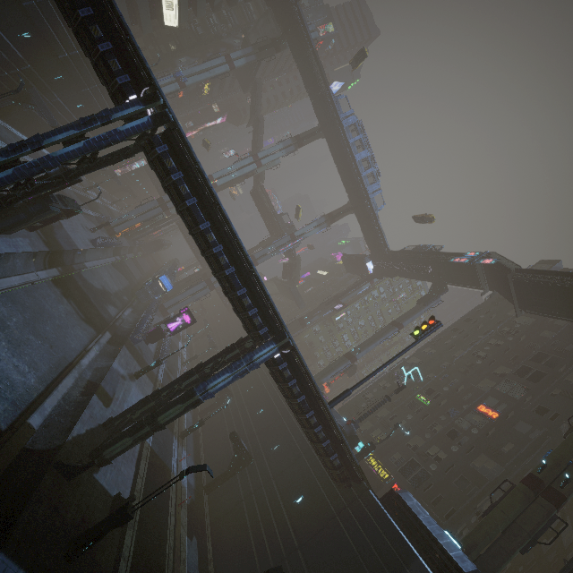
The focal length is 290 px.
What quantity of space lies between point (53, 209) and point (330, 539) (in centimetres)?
2821

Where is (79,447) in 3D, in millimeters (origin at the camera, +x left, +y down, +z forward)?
(10490, 8134, 14500)

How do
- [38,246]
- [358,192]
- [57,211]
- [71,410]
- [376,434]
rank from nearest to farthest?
[71,410] < [57,211] < [38,246] < [376,434] < [358,192]

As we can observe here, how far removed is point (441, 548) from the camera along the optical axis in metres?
16.1

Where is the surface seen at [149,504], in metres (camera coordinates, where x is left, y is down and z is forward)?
(8.26, 13.19, 17.33)

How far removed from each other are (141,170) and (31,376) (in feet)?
206

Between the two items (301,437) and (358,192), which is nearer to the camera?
(301,437)

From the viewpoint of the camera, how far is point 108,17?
1223 centimetres

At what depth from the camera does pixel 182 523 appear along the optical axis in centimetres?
1953

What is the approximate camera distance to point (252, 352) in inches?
661

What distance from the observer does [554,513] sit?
18344mm

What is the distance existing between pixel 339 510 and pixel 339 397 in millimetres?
8129

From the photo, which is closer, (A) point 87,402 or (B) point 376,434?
(A) point 87,402

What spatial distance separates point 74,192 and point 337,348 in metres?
63.4

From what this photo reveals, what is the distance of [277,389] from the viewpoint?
3538cm

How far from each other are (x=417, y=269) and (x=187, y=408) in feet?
144

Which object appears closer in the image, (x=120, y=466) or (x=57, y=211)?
(x=120, y=466)

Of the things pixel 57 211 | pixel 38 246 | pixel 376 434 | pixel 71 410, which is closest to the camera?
pixel 71 410

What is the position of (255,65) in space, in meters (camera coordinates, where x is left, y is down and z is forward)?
(6.10, -43.59, 56.59)

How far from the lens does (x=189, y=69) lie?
45719mm

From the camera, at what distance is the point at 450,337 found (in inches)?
1748

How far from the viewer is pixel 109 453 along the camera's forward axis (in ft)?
49.2

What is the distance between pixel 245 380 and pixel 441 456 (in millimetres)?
24913
